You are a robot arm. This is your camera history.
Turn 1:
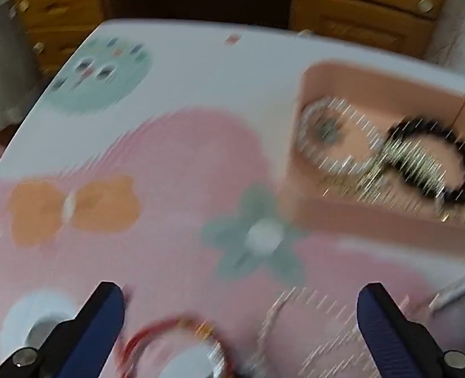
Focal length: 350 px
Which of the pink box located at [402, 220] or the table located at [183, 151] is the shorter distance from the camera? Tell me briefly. The pink box.
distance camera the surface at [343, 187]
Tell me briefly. The surface at [343, 187] sits about 23.2 centimetres away.
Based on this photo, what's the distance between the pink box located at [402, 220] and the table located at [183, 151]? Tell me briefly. About 16.0 centimetres apart.
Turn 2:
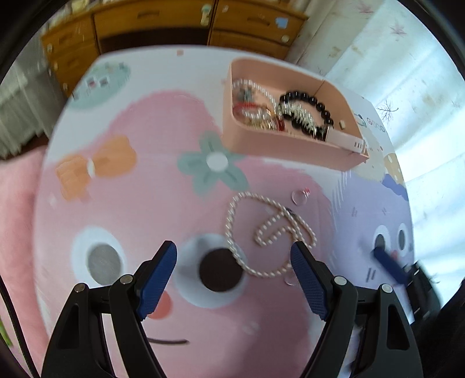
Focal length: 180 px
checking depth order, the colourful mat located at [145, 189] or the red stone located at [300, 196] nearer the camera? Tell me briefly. Looks like the colourful mat.
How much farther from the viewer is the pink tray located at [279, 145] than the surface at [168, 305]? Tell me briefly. Depth difference is 3.7 centimetres.
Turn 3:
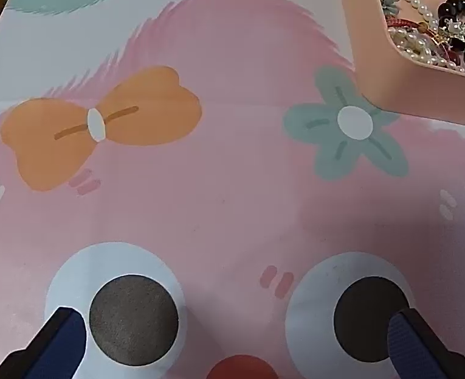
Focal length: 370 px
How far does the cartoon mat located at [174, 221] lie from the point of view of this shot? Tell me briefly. Estimated at 17.2 centimetres.
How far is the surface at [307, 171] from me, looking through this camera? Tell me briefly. Estimated at 18.5 centimetres.
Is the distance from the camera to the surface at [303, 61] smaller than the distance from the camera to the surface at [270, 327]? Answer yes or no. no
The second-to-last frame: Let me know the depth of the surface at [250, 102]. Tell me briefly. Approximately 20.3 centimetres.
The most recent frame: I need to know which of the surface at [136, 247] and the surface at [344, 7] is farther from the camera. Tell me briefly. I think the surface at [344, 7].
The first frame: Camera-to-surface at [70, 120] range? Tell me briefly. Depth: 27.7 centimetres.
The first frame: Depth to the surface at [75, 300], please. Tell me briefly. Roughly 19.3 centimetres from the viewpoint.
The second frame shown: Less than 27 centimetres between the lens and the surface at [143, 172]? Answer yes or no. yes
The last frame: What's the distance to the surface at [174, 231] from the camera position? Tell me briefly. Depth: 17.1 centimetres.
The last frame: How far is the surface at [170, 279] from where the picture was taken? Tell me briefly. It's about 16.4 centimetres away.
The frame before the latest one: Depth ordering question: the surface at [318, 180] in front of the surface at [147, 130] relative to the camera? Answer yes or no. no
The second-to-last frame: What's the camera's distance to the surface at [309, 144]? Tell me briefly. That's 16.2 centimetres.
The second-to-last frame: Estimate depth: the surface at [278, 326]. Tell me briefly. I'd say 14.3 centimetres.
